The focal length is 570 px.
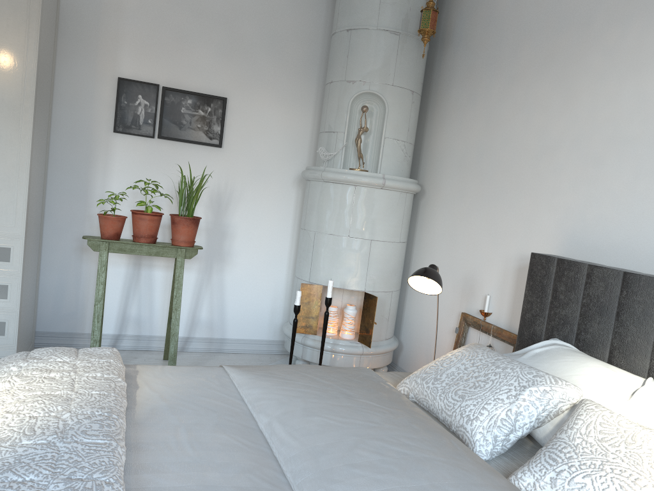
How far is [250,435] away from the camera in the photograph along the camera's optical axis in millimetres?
1451

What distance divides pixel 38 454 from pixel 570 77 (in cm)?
252

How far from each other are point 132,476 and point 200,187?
2.35m

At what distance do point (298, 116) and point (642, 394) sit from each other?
2.95 metres

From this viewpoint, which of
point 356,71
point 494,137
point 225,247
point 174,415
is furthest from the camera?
point 225,247

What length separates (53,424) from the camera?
1.23 meters

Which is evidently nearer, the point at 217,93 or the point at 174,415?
the point at 174,415

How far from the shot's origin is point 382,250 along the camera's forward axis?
3456 mm

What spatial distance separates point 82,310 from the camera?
3.69m

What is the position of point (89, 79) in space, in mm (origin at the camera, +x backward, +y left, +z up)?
(-3509, 1474, 1091)

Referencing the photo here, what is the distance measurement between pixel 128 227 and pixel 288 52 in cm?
160

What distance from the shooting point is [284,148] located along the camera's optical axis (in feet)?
13.0

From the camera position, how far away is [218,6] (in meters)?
3.69

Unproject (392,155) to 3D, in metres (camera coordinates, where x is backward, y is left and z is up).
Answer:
(-3.45, -0.40, 0.61)

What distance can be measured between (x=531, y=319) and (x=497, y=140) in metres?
1.08

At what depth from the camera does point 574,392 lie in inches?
62.2

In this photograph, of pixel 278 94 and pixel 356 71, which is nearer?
pixel 356 71

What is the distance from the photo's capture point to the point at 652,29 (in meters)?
2.17

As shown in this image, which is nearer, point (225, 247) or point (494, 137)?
point (494, 137)

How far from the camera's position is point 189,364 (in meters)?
3.63

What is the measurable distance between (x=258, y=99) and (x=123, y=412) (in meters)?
2.86

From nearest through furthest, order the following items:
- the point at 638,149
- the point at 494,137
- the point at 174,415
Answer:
1. the point at 174,415
2. the point at 638,149
3. the point at 494,137

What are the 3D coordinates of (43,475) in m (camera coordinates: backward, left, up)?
(-1.03, 0.51, -0.40)
